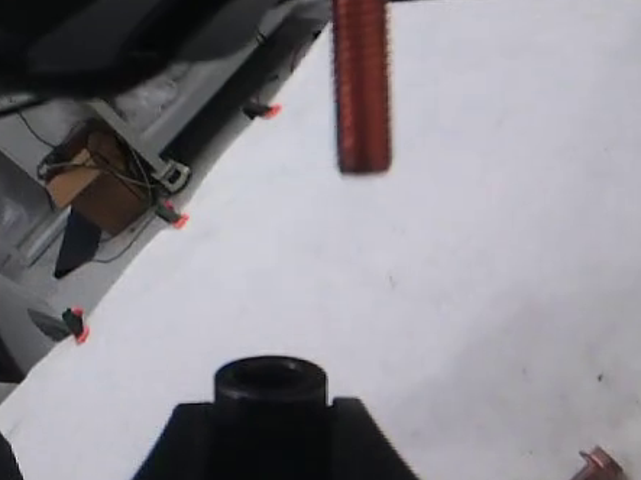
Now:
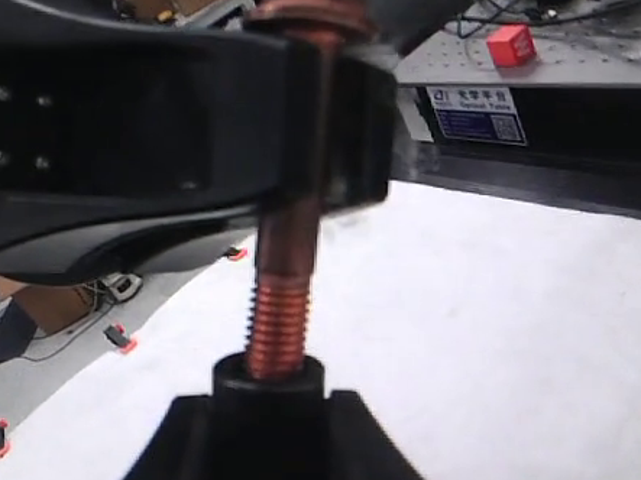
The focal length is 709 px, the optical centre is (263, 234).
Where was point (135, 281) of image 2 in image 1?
[183, 170]
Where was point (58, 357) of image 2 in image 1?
[126, 254]
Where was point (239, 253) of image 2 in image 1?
[272, 110]
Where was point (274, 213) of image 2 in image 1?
moved
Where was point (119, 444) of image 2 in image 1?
[188, 311]
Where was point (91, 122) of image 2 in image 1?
out of view
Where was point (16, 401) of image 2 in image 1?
[96, 300]
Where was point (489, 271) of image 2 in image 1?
[534, 72]
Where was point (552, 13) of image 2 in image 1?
out of view
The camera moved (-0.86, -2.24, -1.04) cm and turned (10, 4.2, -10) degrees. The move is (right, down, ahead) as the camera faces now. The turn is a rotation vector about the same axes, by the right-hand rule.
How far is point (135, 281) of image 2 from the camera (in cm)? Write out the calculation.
In image 1: (183, 170)
Lens distortion: small
Corrected for the turn = (183, 170) rotated by (-10, -4.2, 10) degrees = (132, 276)
Parallax in y = 276 − 281 = -5 px, too small to triangulate
Depth by eye ≈ 261.0 cm
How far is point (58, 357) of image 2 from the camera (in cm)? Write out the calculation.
In image 1: (126, 254)
Lens distortion: small
Corrected for the turn = (126, 254) rotated by (-10, -4.2, 10) degrees = (56, 351)
Parallax in y = 351 − 357 = -6 px, too small to triangulate
Depth by eye ≈ 248.0 cm
